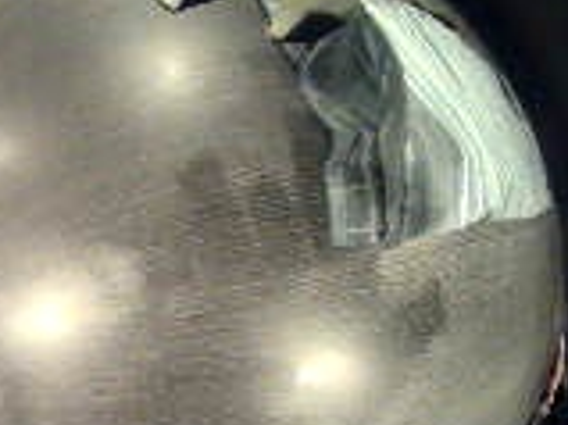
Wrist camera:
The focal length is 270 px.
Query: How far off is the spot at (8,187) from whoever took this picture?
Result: Roughly 0.085 m
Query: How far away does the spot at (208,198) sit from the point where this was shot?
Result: Roughly 0.116 m
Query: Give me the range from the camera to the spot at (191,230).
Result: Roughly 0.112 m
